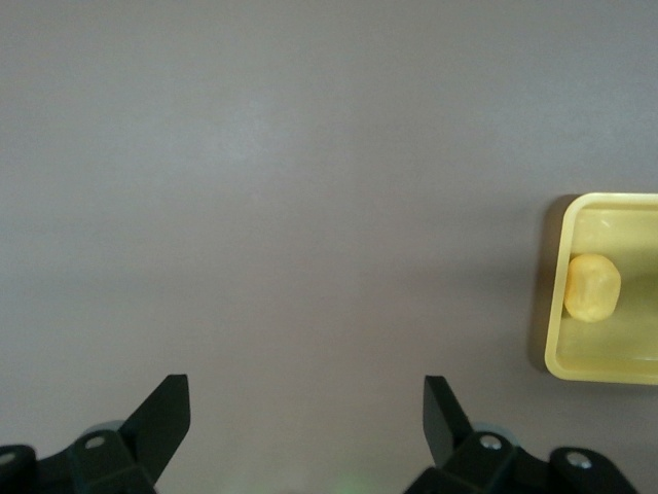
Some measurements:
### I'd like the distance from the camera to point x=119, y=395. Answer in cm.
About 67 cm from the camera.

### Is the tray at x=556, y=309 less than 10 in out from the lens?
Nope

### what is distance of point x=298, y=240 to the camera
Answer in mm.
I'd say 581 mm.

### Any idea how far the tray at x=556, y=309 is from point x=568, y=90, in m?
Roughly 0.29 m.

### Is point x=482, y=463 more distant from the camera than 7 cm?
Yep

